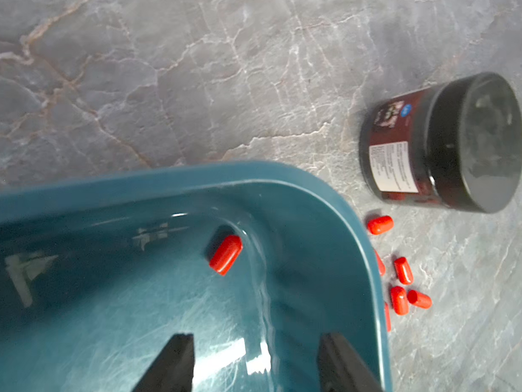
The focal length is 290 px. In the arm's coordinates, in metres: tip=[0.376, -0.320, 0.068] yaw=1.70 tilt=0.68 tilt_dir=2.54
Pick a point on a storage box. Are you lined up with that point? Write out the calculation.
Storage box: pixel (17, 310)
Spot straight below the gripper: (203, 300)
Gap right in the picture ≈ -0.072 m
Gap up in the picture ≈ 0.008 m (measured in the arm's xy plane; from this camera angle, the point appears below the landing spot)
Picture right, in the arm's axes = (cos(yaw), sin(yaw)) = (cos(1.70), sin(1.70)) = (-0.129, 0.992)
Picture up, in the arm's axes = (-sin(yaw), cos(yaw)) = (-0.992, -0.129)
Move = gap right × picture right + gap up × picture up = -0.072 × (-0.129, 0.992) + 0.008 × (-0.992, -0.129) = (0.001, -0.072) m
New position = tip + move = (0.376, -0.320) + (0.001, -0.072) = (0.377, -0.392) m
Length of the move = √(0.001² + (-0.072)²) = 0.072 m
Lined up (within 0.02 m)? 0.072 ≥ 0.02, so no
